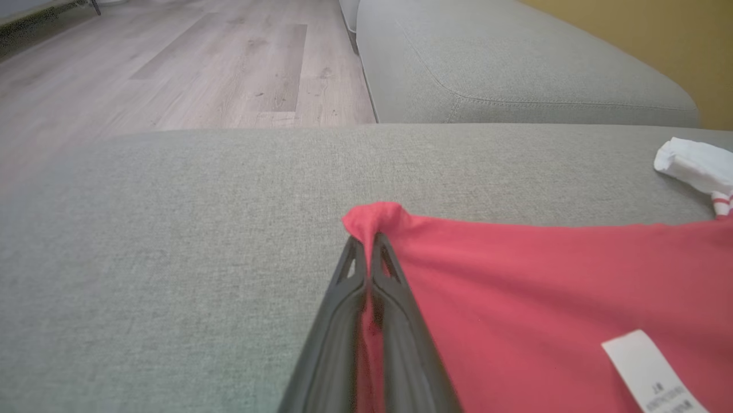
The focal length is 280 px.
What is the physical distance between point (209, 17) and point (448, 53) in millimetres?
2109

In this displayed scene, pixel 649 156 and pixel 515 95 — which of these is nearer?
pixel 649 156

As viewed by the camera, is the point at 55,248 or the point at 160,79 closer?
the point at 55,248

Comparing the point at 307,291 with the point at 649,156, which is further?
the point at 649,156

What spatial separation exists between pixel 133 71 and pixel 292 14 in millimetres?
1271

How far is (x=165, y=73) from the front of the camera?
3.916ft

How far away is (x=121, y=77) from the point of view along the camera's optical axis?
1.148m

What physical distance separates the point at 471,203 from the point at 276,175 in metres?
0.137

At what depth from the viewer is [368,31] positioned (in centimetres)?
95.4

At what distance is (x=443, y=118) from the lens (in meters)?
0.449

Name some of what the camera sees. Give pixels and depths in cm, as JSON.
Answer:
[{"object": "wooden floor", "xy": [172, 69], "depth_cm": 123.3}]

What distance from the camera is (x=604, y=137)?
0.271 meters

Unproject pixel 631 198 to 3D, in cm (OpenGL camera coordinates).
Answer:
(19.2, 1.5, -19.6)

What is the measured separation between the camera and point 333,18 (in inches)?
79.27

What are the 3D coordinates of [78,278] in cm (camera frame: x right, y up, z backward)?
(-15.3, -3.1, -14.2)

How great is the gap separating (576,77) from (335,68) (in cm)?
112.3

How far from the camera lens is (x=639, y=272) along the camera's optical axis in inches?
5.05

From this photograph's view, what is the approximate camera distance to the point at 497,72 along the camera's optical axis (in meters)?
0.450
